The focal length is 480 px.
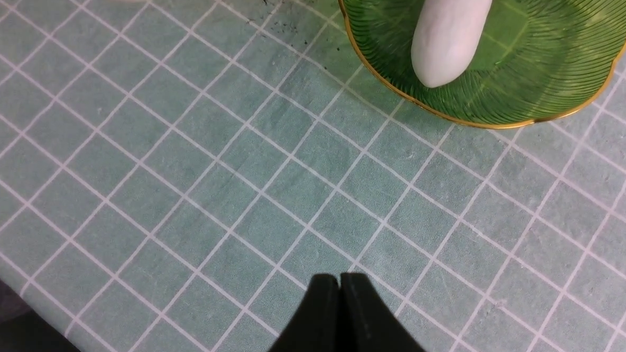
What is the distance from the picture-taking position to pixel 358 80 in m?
0.442

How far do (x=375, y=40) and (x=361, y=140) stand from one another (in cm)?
9.9

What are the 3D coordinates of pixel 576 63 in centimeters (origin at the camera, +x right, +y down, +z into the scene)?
(23.9, -10.2, 43.4)

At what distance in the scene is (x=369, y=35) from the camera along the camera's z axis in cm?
44.5

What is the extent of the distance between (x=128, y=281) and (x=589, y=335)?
0.369m

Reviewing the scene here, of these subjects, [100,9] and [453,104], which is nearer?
[453,104]

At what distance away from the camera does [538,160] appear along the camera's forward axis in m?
0.417

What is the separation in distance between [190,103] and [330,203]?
157 millimetres

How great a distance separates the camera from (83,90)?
44.3 centimetres

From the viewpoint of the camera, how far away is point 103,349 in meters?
0.372

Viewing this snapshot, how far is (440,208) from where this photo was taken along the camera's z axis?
0.405 meters

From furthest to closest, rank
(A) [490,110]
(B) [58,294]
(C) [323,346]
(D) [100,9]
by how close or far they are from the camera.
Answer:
1. (D) [100,9]
2. (A) [490,110]
3. (B) [58,294]
4. (C) [323,346]

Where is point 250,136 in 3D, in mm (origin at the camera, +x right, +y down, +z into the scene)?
(-55, -35, 426)

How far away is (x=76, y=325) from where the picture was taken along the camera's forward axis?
37.8 cm

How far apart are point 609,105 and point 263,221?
0.329m

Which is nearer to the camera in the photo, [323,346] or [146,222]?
[323,346]

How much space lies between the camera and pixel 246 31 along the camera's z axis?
0.460m

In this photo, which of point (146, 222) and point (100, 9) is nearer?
point (146, 222)

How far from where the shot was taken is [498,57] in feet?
1.469

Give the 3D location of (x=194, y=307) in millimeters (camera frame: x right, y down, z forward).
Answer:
(-94, 105, 382)

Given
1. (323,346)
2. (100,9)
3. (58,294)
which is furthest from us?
(100,9)

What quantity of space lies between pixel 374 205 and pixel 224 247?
0.426 feet

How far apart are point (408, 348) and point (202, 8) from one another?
17.65 inches
